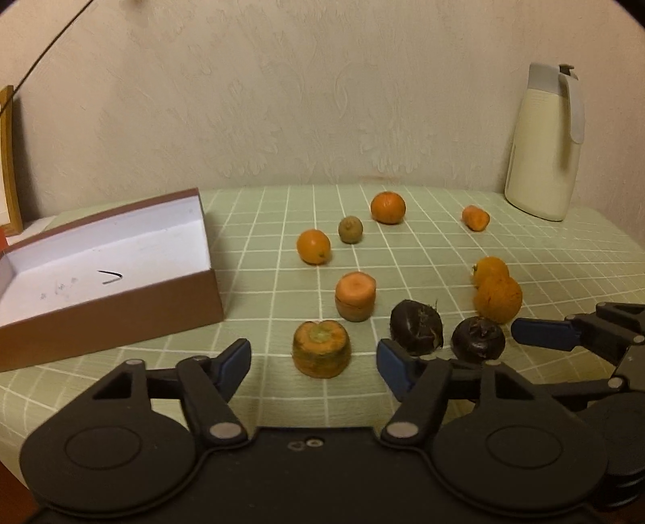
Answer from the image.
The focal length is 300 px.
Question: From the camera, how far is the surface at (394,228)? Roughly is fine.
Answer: 35 cm

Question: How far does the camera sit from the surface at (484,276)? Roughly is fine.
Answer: 23 cm

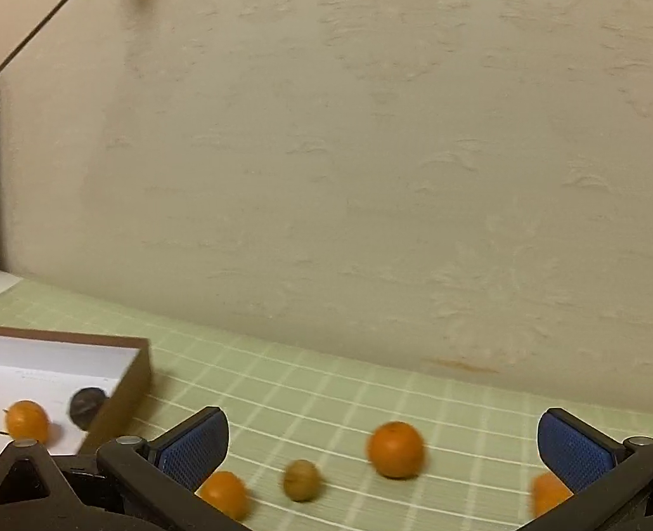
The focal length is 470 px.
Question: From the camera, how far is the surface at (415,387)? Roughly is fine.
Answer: 44 cm

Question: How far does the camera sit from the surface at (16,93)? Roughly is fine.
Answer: 61 cm

